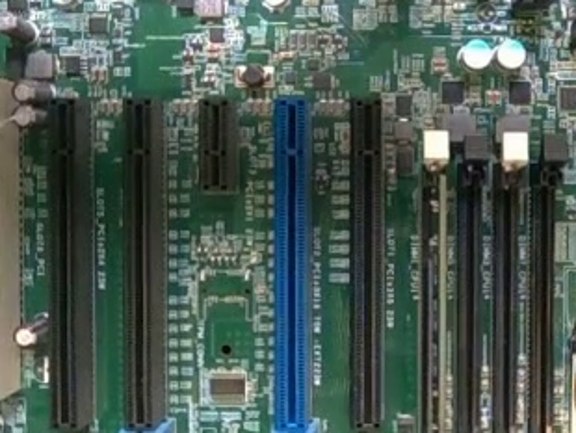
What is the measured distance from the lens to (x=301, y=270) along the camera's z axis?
0.664 feet

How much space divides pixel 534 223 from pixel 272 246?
0.243ft

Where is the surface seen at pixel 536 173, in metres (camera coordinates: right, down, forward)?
(0.069, -0.012, 0.197)

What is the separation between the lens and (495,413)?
0.201m

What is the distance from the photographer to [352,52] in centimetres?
20.6

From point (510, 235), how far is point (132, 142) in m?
0.107

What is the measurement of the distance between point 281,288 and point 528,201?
73 mm

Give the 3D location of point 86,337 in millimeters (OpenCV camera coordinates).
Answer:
(-55, 34, 214)

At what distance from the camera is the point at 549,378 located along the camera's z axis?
199 millimetres

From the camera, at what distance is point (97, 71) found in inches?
8.41

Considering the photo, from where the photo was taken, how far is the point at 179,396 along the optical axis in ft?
0.701

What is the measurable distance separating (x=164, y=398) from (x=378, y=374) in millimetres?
60

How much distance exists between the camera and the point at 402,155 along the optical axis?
0.668 ft

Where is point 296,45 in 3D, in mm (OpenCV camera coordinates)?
(3, -48, 207)

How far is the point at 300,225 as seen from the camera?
0.201 metres

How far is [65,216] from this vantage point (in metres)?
0.211

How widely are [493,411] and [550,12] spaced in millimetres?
114

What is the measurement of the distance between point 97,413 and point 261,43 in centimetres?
11.4
